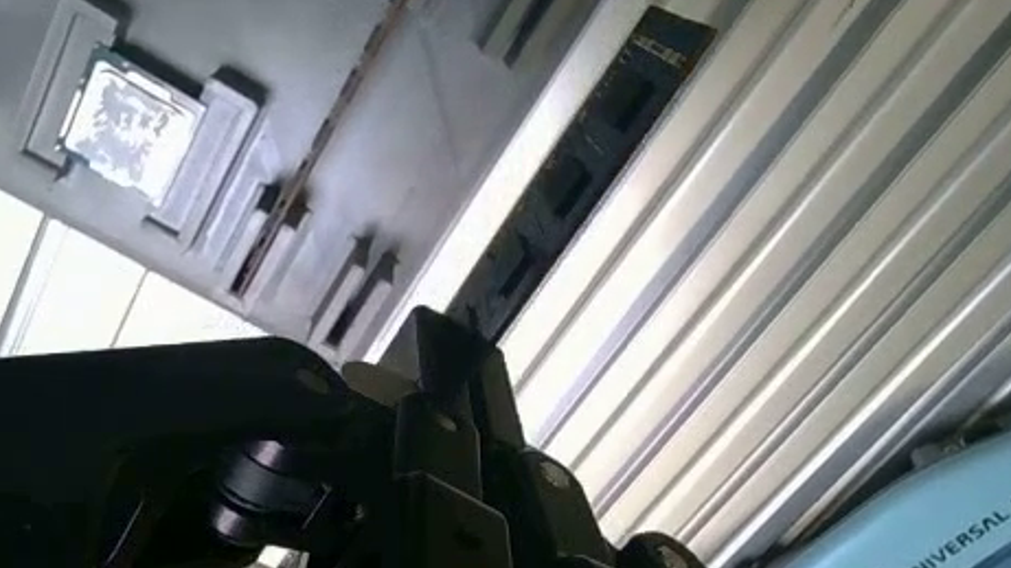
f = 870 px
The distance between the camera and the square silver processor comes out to 27.0 cm.
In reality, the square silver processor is 3.6 cm wide.
